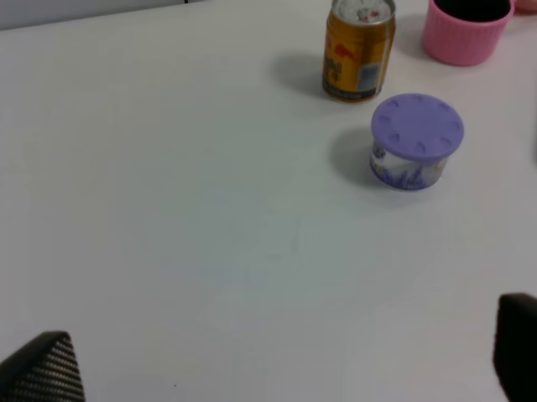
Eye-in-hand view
Hey, how wide's the purple-lidded tub? Use a full sentence.
For the purple-lidded tub, the width is 7.3 centimetres.
distance from camera to the gold drink can? Use a full sentence.
The camera sees the gold drink can at a depth of 47.8 centimetres.
So how far away from us is the purple-lidded tub in this picture? Use a full sentence.
The distance between the lens and the purple-lidded tub is 43.4 centimetres.
